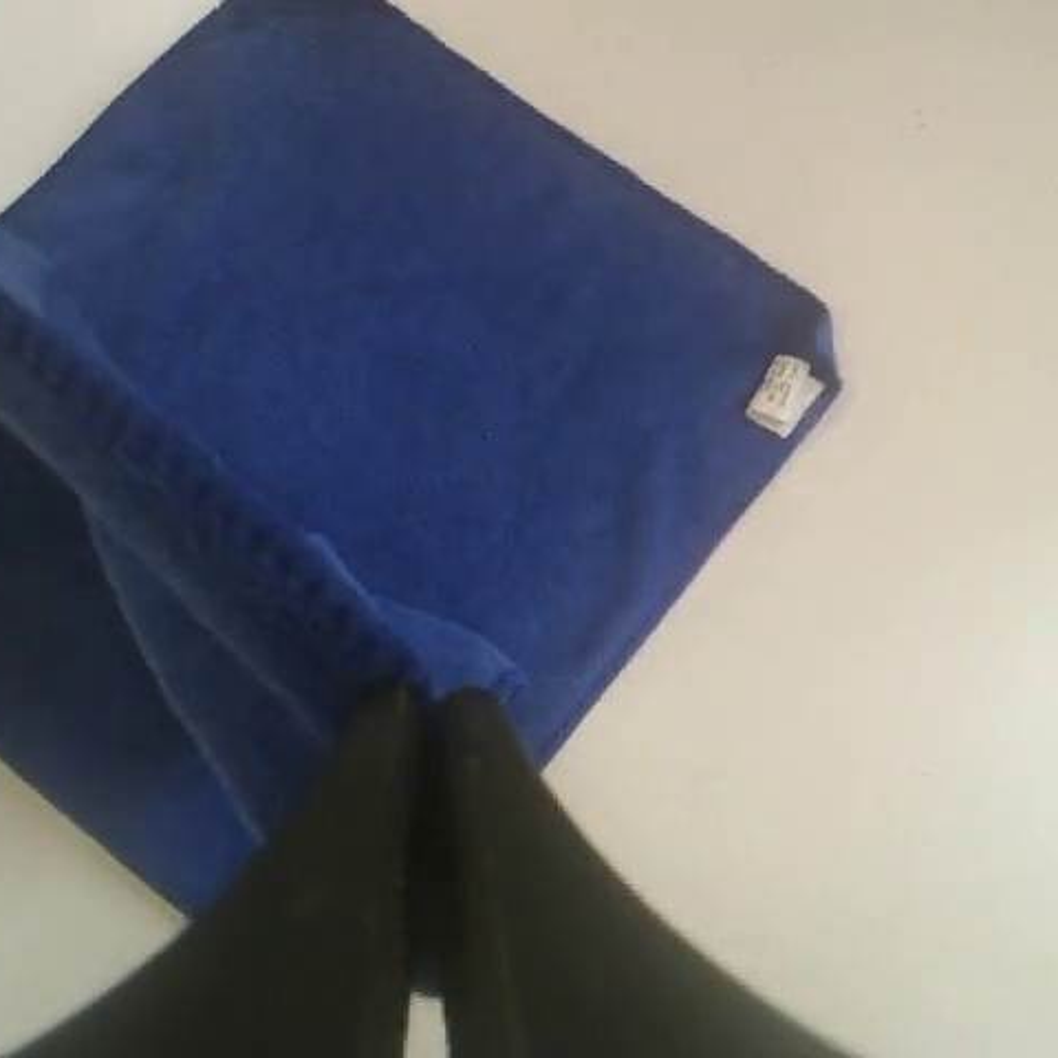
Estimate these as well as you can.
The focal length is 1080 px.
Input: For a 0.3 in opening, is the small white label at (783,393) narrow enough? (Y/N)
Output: N
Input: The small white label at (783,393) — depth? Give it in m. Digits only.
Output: 0.402
